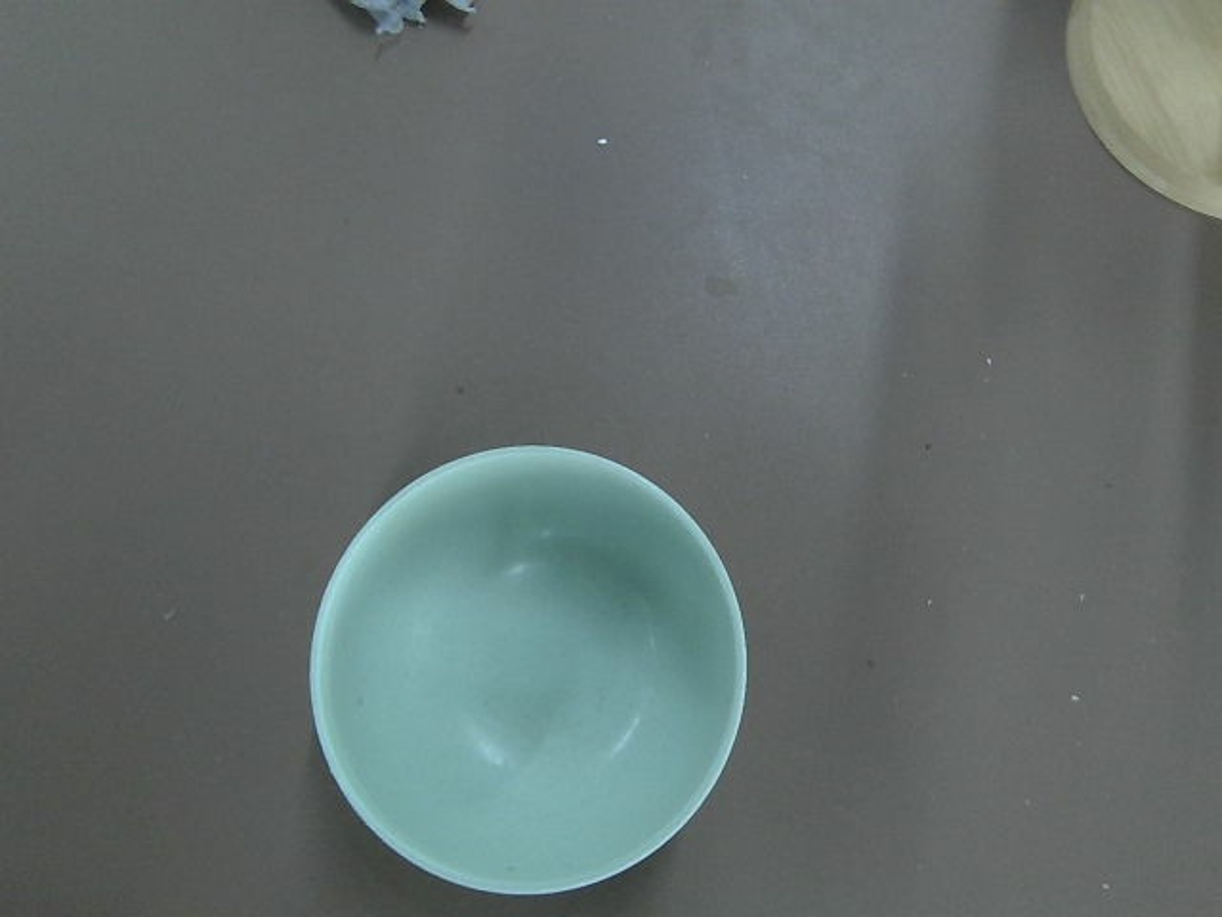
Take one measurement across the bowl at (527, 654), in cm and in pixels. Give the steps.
True span ≈ 13.4 cm
Edge pixels: (312, 670), (745, 670)
Span in the image = 745 - 312 = 433 px
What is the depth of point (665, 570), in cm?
30.2
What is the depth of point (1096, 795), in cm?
31.6
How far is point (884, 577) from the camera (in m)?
0.33
